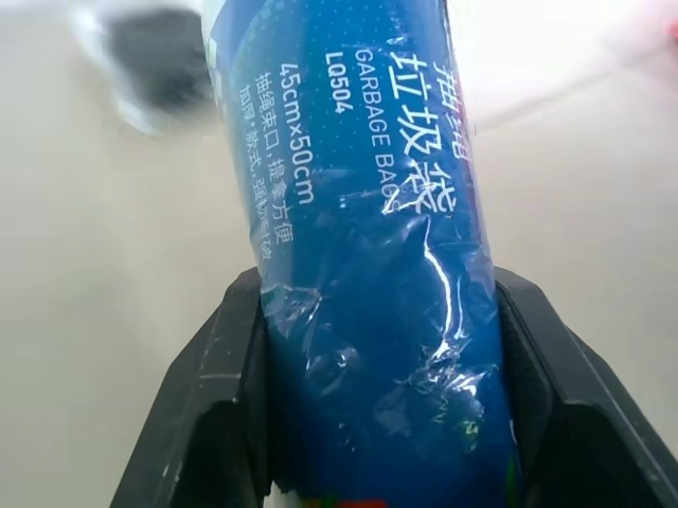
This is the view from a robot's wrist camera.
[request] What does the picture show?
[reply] A black gripper holds a shiny blue plastic-wrapped package with white Chinese and English text, above a blurry pale surface.
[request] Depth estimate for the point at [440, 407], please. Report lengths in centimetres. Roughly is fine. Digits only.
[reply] 6
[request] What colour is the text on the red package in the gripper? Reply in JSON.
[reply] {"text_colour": "white", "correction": "the package is blue, not red"}
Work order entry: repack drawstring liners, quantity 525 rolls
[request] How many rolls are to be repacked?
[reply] 525 rolls
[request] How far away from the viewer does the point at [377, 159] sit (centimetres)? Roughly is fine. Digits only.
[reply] 6
